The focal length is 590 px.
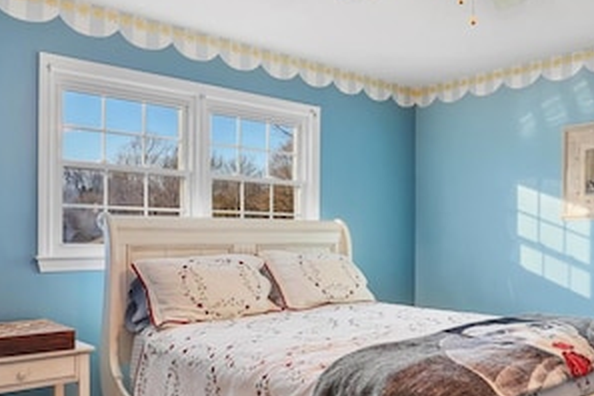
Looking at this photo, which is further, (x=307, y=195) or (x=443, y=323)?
(x=307, y=195)

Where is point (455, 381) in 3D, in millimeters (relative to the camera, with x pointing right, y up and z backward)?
(438, -505, -1561)

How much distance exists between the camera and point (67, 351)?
2.66 metres

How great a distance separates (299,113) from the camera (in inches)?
162

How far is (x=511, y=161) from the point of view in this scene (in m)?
4.08

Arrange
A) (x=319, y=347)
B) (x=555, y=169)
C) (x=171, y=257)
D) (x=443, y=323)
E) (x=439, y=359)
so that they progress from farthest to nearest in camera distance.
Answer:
1. (x=555, y=169)
2. (x=171, y=257)
3. (x=443, y=323)
4. (x=319, y=347)
5. (x=439, y=359)

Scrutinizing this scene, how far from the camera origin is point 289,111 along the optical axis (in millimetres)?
4069

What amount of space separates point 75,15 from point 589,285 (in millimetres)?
3347

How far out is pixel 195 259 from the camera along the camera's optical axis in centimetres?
311

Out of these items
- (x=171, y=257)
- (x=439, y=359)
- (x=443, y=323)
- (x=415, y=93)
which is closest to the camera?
(x=439, y=359)

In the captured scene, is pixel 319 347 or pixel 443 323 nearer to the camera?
pixel 319 347

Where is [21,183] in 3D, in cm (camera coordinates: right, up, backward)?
(-132, 6, -307)

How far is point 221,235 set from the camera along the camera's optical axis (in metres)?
3.40

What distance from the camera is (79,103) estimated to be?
3.32m

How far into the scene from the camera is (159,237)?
318 cm

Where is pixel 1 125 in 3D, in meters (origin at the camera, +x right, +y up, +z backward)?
(-1.38, 0.33, -3.03)

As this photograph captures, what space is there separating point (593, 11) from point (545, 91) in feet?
3.06

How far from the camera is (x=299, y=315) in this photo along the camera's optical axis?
298 cm

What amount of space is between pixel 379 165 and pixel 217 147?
1.38m

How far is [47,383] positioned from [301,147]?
223 cm

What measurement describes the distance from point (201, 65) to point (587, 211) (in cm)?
257

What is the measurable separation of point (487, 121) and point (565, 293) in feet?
4.49

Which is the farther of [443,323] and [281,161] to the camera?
[281,161]
